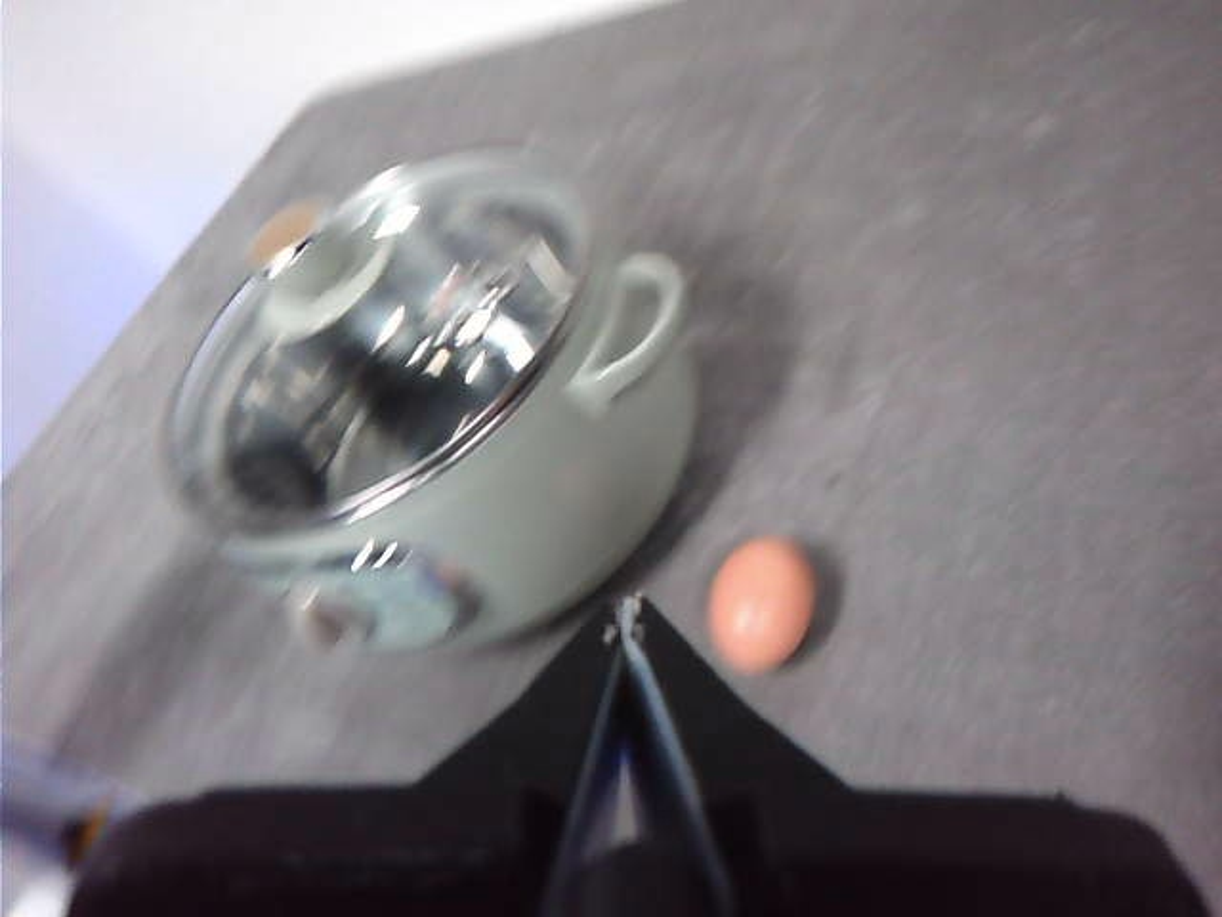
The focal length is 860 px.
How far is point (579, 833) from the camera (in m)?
0.083
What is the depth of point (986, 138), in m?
0.501
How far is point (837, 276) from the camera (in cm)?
49.1
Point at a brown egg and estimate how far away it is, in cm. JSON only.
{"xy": [760, 597], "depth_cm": 35.9}
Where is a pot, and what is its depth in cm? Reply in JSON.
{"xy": [434, 415], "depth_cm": 54.1}
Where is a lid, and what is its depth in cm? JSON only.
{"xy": [363, 362], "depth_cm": 52.3}
